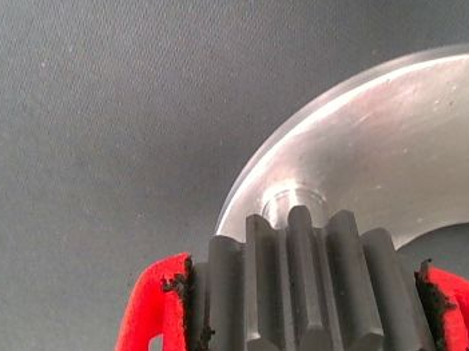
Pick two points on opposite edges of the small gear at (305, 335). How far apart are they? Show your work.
Physical span: about 3.2 cm
Endpoints: (210, 340), (428, 329)
Span in the image = sqrt((428 - 210)^2 + (340 - 329)^2) = 218 px
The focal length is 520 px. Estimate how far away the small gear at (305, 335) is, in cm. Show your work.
Depth = focal length * physical span / span in the image = 520 * 3.2 / 218 = 7.6 cm
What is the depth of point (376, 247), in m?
0.09
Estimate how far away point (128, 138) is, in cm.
12.8
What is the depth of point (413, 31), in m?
0.12
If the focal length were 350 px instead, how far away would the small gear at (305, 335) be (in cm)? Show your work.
Depth = focal length * physical span / span in the image = 350 * 3.2 / 218 = 5.1 cm
